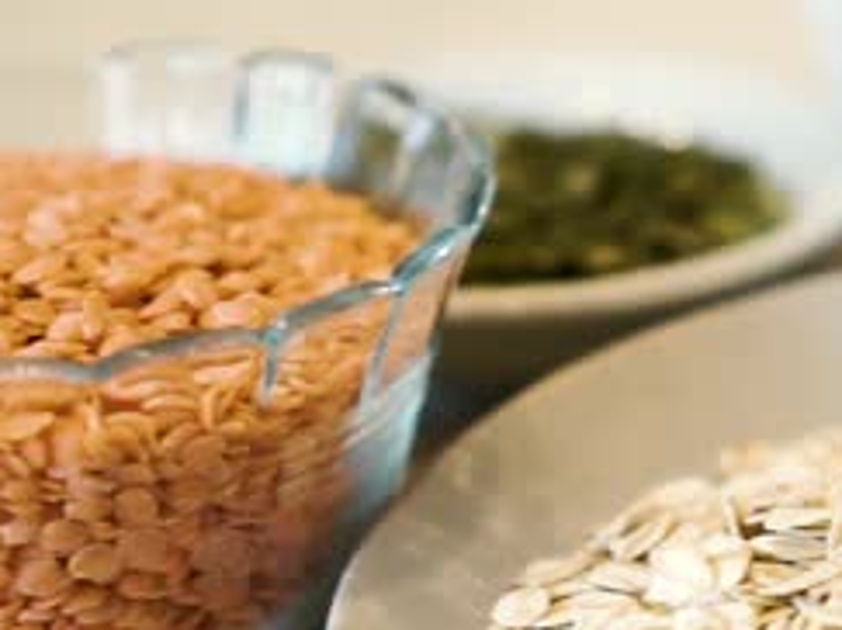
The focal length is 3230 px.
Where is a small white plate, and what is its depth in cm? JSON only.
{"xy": [649, 112], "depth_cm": 76.5}
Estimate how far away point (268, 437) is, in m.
0.558
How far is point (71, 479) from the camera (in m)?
0.540
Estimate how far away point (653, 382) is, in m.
0.634
